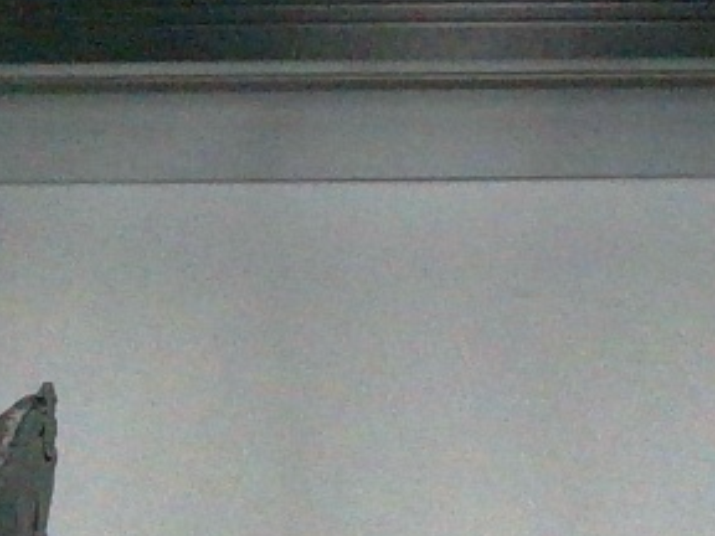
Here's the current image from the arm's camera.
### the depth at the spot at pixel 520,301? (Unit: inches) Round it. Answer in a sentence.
The estimated depth of the spot at pixel 520,301 from the camera is 43 in.

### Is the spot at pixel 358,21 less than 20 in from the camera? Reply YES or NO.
NO

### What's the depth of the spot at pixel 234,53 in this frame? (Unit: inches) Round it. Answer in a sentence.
The z-distance from the camera to the spot at pixel 234,53 is 43 in.

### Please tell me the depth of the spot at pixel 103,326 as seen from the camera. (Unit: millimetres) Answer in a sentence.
The spot at pixel 103,326 appears at a camera distance of 1075 mm.

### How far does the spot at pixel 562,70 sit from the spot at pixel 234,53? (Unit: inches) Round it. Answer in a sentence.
The spot at pixel 562,70 lies at a distance from the spot at pixel 234,53 of about 15 in.

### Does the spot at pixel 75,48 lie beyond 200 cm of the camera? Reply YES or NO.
NO

